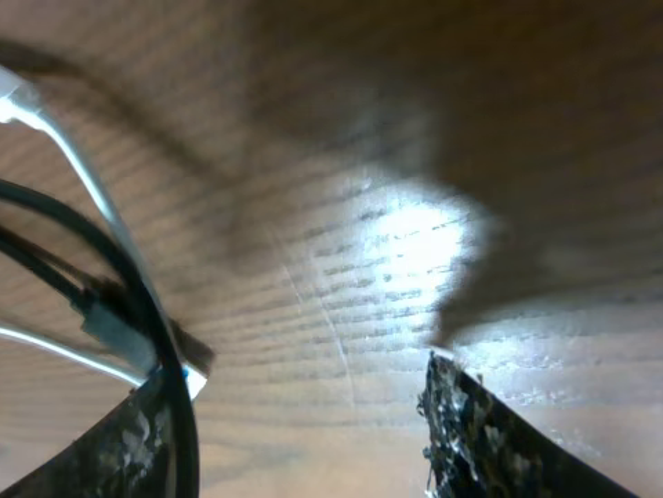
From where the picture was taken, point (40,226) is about 0.119m away.
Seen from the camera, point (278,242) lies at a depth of 0.102m.
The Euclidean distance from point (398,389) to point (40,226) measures 0.108m.
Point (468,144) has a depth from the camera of 0.078m.
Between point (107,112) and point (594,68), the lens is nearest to point (594,68).
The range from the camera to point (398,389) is 0.119m.
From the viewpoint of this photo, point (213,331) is 0.126m away.
